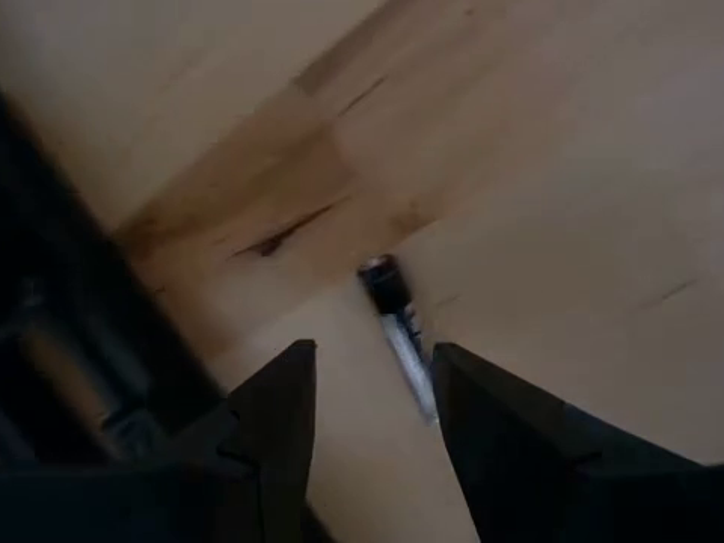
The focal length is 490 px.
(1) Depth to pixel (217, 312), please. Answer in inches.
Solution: 5.6 inches.
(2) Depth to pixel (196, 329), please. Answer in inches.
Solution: 5.7 inches.
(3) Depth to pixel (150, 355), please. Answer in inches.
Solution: 5.4 inches.
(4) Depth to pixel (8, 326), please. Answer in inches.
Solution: 4.8 inches.
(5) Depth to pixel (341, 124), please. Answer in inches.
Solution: 4.7 inches.
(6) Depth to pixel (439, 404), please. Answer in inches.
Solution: 4.1 inches.
